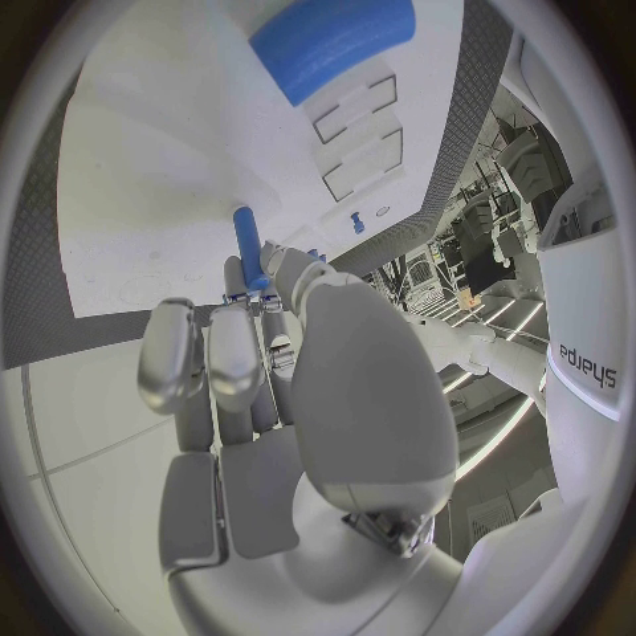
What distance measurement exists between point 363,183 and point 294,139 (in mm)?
91

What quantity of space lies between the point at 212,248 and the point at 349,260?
331 mm

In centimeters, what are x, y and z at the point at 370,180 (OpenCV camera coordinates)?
(6.0, -11.4, 15.8)

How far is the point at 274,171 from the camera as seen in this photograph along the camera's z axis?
0.114 m

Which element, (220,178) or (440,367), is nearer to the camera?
(220,178)

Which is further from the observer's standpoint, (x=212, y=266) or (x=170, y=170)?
(x=212, y=266)

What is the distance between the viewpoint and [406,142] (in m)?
0.117

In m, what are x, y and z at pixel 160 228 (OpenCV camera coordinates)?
(-0.119, -0.056, 0.103)

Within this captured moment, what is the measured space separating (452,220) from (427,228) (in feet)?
9.632

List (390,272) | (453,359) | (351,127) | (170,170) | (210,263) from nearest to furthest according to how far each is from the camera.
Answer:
(170,170), (351,127), (210,263), (453,359), (390,272)

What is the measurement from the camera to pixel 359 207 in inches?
7.96

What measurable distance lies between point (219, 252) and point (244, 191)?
7.7 centimetres

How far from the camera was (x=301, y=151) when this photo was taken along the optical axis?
106 millimetres

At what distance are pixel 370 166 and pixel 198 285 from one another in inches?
9.15

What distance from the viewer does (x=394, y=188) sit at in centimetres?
18.5

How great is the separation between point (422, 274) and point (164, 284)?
3096mm

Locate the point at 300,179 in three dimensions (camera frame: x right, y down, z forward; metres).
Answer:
(-0.010, -0.092, 0.132)

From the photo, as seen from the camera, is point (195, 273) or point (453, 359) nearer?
point (195, 273)

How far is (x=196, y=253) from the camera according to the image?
155mm

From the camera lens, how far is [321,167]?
0.123 meters

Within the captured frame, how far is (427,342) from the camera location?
0.394 meters

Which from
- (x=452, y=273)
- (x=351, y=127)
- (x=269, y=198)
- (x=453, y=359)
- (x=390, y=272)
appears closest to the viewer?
(x=351, y=127)

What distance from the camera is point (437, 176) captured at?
0.648 ft
